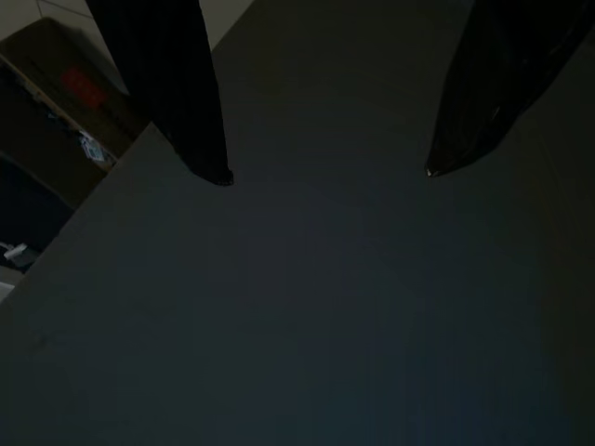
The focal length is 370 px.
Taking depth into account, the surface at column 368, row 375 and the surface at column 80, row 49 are 103 centimeters apart.
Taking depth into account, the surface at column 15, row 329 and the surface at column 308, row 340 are 16 centimeters apart.
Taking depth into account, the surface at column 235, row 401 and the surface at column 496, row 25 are 19 centimeters apart.
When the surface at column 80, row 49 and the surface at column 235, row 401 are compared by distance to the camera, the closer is the surface at column 235, row 401.
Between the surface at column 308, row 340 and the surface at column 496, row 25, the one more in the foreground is the surface at column 496, row 25.
